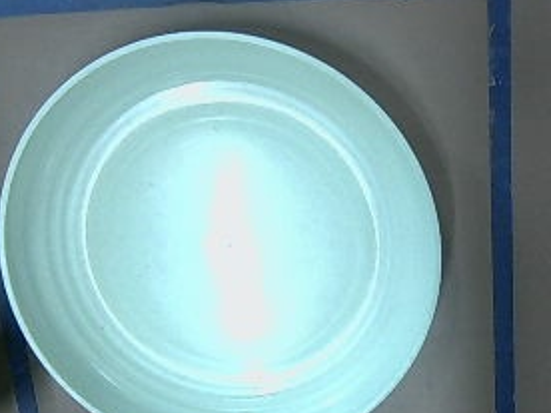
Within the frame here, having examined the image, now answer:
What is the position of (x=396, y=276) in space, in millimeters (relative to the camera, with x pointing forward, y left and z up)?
(421, -55, -32)

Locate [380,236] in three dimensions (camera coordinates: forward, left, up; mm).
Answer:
(422, -47, -13)

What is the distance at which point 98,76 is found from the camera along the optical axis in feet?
1.342

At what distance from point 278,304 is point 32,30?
0.530 ft

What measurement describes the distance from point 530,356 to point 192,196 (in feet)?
0.581

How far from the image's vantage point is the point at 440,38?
1.341 ft

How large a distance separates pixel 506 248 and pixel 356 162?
0.269ft

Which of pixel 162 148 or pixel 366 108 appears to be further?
pixel 162 148

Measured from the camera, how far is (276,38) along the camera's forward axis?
0.419 metres

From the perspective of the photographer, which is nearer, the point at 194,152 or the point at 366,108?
the point at 366,108

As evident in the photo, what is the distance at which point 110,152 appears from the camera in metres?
0.431

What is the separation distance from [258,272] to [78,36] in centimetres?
13.0

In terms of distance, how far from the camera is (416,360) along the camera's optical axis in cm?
44.6

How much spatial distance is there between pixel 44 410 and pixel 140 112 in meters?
0.164

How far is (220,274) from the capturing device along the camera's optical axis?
441mm

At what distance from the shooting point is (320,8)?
41.3 cm

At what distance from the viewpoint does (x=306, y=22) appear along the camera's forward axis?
1.362 ft

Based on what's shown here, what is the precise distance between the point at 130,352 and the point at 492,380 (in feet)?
0.572

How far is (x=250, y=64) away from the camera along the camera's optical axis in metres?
0.404

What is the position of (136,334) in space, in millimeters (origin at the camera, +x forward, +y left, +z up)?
(452, 65, -61)
